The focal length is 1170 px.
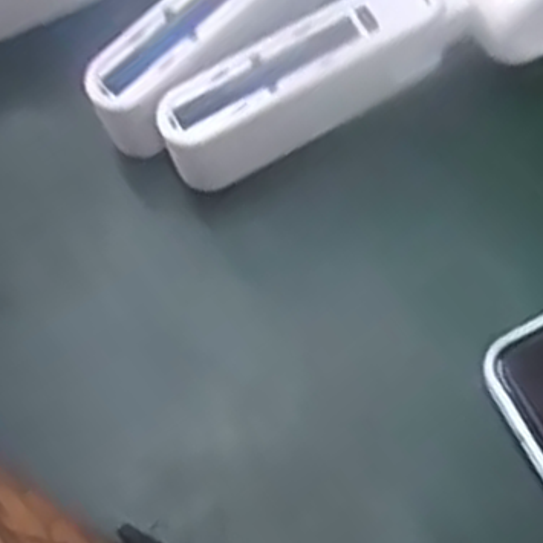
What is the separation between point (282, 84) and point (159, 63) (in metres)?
0.040

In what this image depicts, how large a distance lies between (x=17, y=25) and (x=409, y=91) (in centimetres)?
14.1

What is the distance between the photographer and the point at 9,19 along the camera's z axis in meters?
0.427

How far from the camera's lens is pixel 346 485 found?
374mm

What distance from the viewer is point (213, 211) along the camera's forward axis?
16.42 inches

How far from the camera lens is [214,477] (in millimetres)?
379

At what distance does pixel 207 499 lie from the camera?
376 mm

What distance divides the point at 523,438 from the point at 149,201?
0.505 feet

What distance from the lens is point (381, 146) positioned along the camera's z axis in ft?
1.363

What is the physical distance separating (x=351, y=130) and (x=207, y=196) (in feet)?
0.183

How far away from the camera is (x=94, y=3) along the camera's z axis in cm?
43.6

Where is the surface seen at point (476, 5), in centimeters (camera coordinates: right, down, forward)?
(7.0, -9.1, 39.9)

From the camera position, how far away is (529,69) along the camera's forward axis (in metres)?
0.421

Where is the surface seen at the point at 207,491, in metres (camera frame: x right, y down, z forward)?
(-0.020, 0.071, 0.377)

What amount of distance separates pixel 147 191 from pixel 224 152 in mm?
36

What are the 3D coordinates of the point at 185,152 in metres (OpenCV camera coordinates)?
(-0.028, -0.039, 0.393)

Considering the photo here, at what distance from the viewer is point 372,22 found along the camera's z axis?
0.390 m
